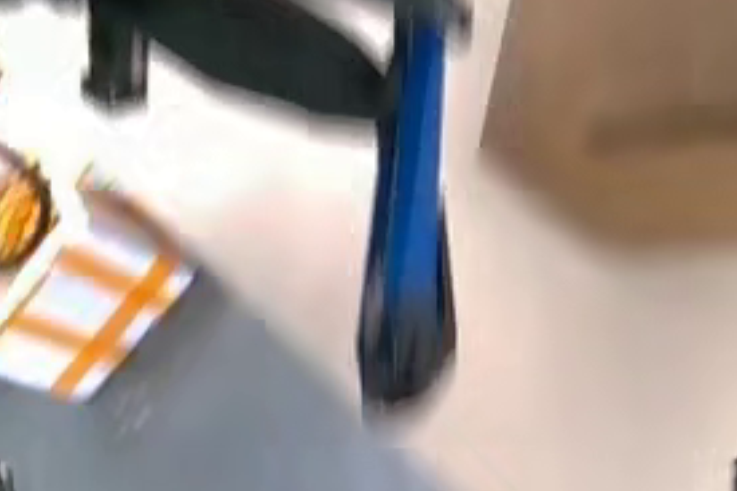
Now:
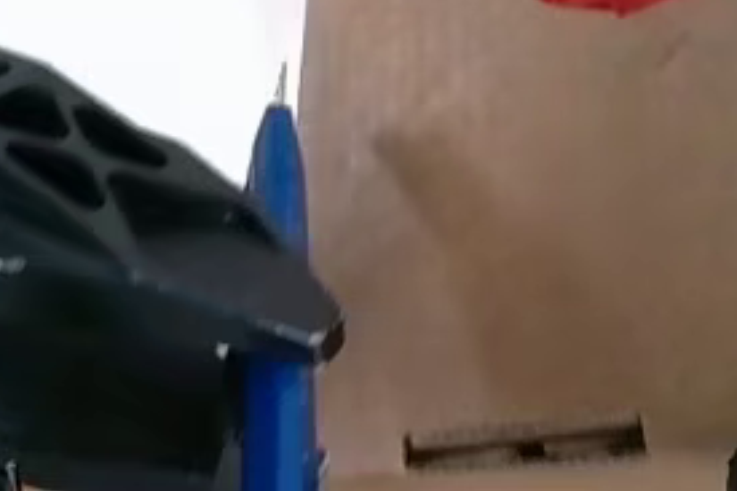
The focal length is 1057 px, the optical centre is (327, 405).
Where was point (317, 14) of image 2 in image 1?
out of view
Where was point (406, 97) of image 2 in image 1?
out of view
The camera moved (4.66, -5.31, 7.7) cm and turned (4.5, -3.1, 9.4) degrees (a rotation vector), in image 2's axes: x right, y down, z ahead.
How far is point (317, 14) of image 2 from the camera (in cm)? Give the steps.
In image 1: out of view, so can't triangulate
Estimated depth ≈ 16.2 cm
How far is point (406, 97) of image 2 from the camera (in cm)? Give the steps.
In image 1: out of view, so can't triangulate
Estimated depth ≈ 14.3 cm
